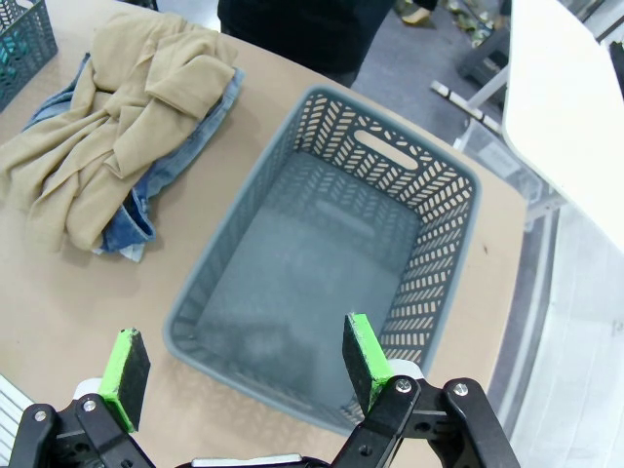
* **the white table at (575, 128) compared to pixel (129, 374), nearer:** Pixel (129, 374)
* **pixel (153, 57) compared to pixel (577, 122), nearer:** Pixel (153, 57)
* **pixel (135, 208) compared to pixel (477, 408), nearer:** Pixel (477, 408)
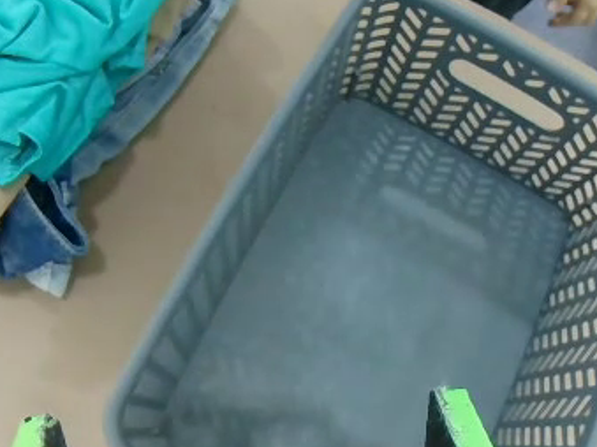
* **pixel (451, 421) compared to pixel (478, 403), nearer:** Pixel (451, 421)
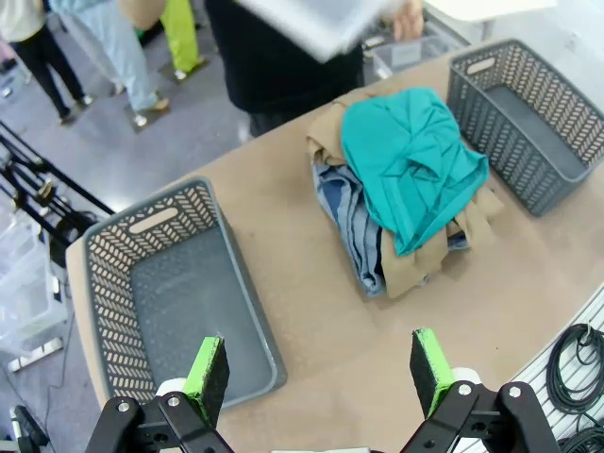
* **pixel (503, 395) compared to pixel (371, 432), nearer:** Pixel (503, 395)
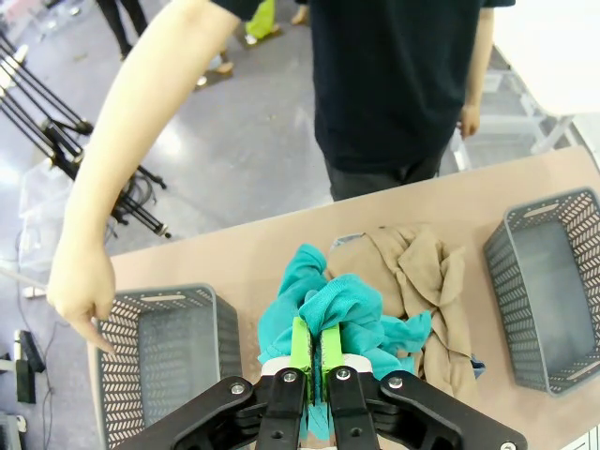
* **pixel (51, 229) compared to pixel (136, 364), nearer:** Pixel (136, 364)
